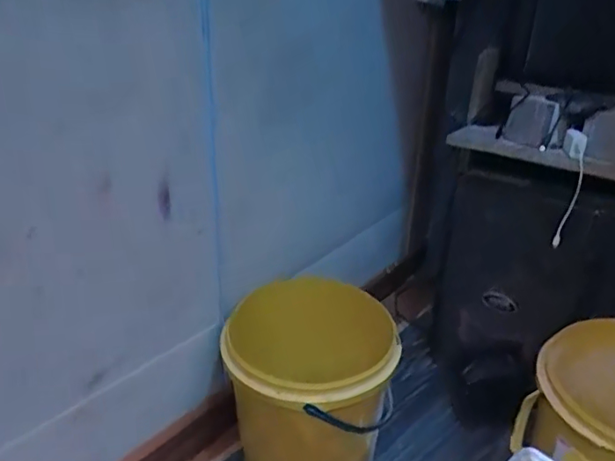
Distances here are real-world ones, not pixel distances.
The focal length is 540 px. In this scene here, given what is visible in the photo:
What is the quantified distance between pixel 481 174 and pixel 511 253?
0.520 ft

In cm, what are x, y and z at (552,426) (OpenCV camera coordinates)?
(35.2, 28.1, 76.7)

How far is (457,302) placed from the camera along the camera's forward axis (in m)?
1.111

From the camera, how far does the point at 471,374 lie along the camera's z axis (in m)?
1.014

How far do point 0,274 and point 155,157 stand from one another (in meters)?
0.215

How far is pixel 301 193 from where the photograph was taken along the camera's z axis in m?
1.024

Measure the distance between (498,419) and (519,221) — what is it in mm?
370

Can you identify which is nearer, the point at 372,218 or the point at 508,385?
the point at 508,385

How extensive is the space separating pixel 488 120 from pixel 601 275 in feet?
1.127

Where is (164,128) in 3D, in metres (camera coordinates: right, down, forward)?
(-0.146, -0.104, 0.547)

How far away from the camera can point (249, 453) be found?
2.925 feet

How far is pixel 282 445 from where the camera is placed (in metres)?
0.858

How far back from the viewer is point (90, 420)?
0.785m

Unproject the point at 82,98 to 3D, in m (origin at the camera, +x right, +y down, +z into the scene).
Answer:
(-0.190, -0.111, 0.453)

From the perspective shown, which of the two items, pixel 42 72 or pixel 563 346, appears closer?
pixel 42 72

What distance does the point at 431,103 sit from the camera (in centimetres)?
120.1

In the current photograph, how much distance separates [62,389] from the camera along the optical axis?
27.69 inches

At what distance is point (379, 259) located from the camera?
1.306 m

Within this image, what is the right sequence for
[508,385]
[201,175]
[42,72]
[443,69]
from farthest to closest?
[443,69] > [508,385] > [201,175] > [42,72]

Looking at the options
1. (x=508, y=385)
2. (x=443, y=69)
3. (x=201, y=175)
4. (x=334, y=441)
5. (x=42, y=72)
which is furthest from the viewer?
(x=443, y=69)

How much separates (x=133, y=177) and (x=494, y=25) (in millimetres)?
696

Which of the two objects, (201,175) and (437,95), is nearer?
(201,175)

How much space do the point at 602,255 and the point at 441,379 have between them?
39.0 centimetres
